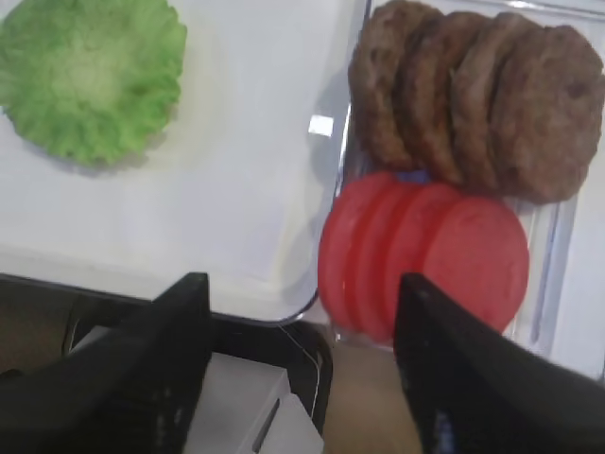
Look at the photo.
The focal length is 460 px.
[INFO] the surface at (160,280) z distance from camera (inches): 10.9
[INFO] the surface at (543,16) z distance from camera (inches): 10.7
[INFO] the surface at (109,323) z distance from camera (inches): 39.7
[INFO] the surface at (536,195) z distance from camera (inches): 8.9
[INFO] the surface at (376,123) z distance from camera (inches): 8.3
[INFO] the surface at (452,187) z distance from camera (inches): 9.3
